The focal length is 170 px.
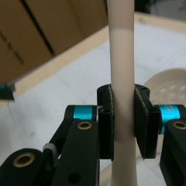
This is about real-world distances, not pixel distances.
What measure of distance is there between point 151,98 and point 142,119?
0.519 feet

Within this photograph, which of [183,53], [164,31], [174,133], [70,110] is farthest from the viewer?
[164,31]

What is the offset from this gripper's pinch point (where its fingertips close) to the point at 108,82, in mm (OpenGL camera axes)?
(12, 28, -205)

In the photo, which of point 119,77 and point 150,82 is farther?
point 150,82

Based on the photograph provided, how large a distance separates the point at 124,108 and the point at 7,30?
1759 mm

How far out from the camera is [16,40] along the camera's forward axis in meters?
1.63

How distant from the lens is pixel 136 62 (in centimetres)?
32.8

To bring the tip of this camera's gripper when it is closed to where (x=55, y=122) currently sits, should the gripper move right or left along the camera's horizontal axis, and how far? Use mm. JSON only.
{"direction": "left", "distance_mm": 80}

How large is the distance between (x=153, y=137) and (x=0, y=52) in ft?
5.99

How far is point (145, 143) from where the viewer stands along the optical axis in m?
0.07

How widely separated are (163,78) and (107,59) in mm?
177

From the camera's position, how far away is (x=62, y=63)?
44.7cm

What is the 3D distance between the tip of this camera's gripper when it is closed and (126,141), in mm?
29

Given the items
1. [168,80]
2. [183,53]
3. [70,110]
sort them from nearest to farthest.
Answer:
[70,110] < [168,80] < [183,53]

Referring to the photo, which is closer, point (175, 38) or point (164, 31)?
point (175, 38)

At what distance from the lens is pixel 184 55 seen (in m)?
0.29

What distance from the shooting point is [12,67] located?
173.1 cm

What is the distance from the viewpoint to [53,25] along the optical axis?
170.1 centimetres

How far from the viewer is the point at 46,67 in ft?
1.53

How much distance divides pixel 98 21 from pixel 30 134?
185.1 centimetres

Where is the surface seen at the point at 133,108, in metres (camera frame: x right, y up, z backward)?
(0.022, -0.008, -0.089)

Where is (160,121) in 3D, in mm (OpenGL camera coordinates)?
(29, -12, -71)

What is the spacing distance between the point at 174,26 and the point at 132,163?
0.40 metres

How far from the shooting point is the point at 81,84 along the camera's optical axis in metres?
0.34

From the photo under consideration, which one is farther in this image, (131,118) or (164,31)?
(164,31)

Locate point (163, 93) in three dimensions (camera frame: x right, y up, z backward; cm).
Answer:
(9.2, 0.0, -21.5)

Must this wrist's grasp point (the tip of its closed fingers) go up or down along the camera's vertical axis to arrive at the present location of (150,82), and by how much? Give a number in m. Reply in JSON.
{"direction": "up", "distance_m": 0.023}
